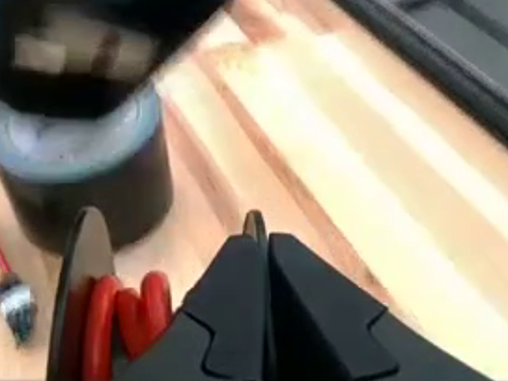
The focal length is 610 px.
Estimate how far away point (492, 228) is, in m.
0.369
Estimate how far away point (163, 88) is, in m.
0.493
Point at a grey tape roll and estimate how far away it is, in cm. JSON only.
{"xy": [73, 163], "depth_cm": 33.3}
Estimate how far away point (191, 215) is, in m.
0.394
